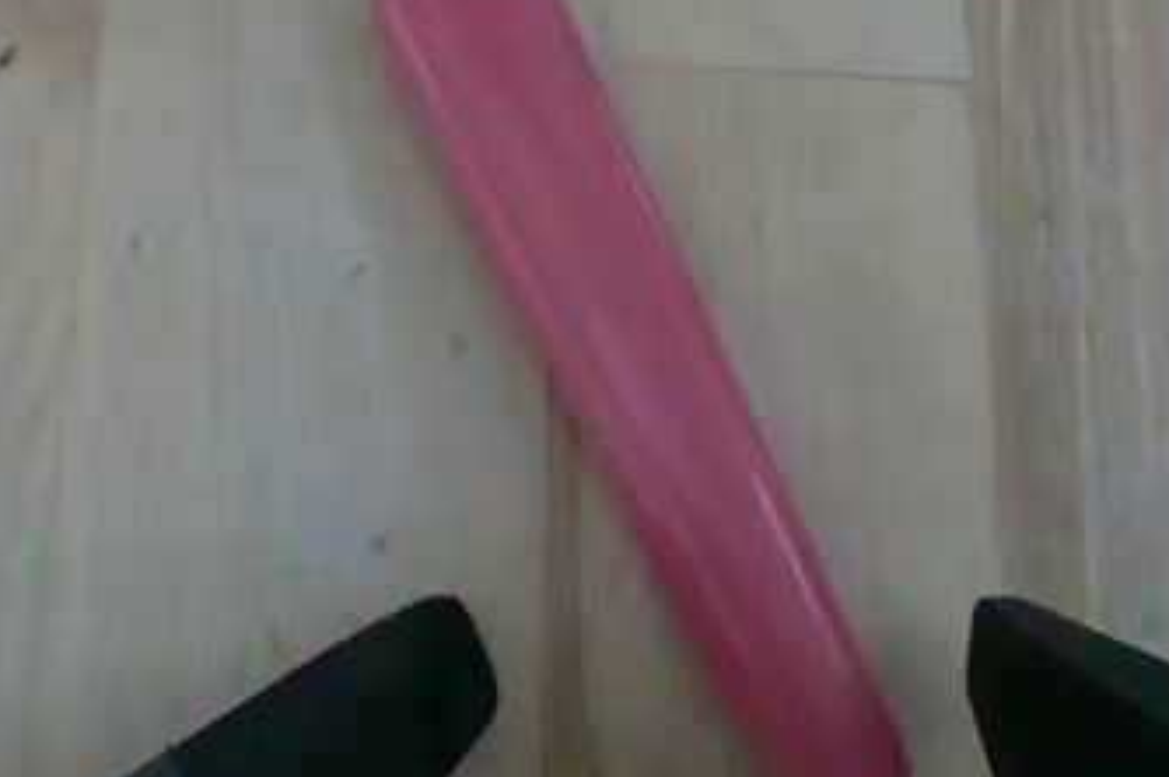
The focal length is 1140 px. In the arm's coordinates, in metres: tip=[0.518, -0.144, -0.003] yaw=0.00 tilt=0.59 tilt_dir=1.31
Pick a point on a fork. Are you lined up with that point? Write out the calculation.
Fork: at (645, 386)
Going straight down, the gripper lands at: (696, 638)
Offset right in the image ~ -0.007 m
Offset up in the image ~ 0.022 m
Image right, in the arm's axes = (cos(yaw), sin(yaw)) = (cos(0.00), sin(0.00)) = (1.000, 0.000)
Image up, in the arm's axes = (-sin(yaw), cos(yaw)) = (0.000, 1.000)
Move = offset right * image right + offset up * image up = -0.007 * (1.000, 0.000) + 0.022 * (0.000, 1.000) = (-0.007, 0.022) m
New position = tip + move = (0.518, -0.144) + (-0.007, 0.022) = (0.511, -0.122) m
Distance to move = sqrt((-0.007)**2 + 0.022**2) = 0.023 m
Lined up (within 0.02 m)? 0.023 >= 0.02, so no
